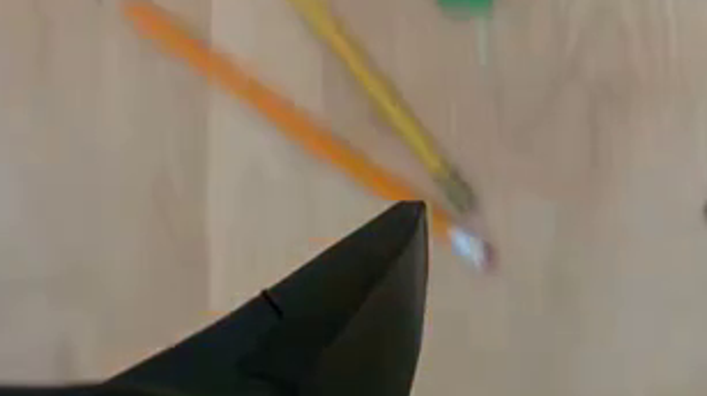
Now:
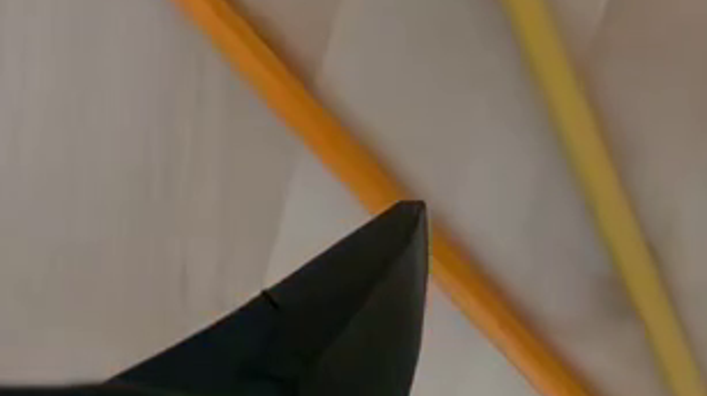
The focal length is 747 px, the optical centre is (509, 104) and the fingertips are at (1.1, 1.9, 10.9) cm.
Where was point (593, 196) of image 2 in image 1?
[351, 68]
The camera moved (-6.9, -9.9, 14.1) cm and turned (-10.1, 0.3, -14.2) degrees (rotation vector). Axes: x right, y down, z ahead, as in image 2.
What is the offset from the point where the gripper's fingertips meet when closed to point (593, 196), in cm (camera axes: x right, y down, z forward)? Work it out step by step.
In image 1: (351, 68)
Lens distortion: small
With the camera's turn undone = (351, 68) rotated by (10.1, -0.3, 14.2) degrees = (373, -105)
Shift in y = -105 − 196 = -301 px
Pixels from centre = -105 − 104 = -209 px
Depth = (focal length × move down − pixels from centre × move ahead) / shift = (747 × (-9.9) − (-209) × 14.1) / (-301) = (-7395.3 − (-2946.9)) / (-301) = -4448.4 / (-301) = 14.8 cm
Right of the camera = (x − centre x) × depth / focal length = (593 − 509) × 14.8 / 747 = 1.7 cm
Down from the camera = (y − centre y) × depth / focal length = (196 − 104) × 14.8 / 747 = 1.8 cm
Offset = (right, down, depth) − fingertips = (1.7, 1.8, 14.8) − (1.1, 1.9, 10.9) = (0.6, -0.1, 3.9) cm
Would the fingertips close on that exact spot? no
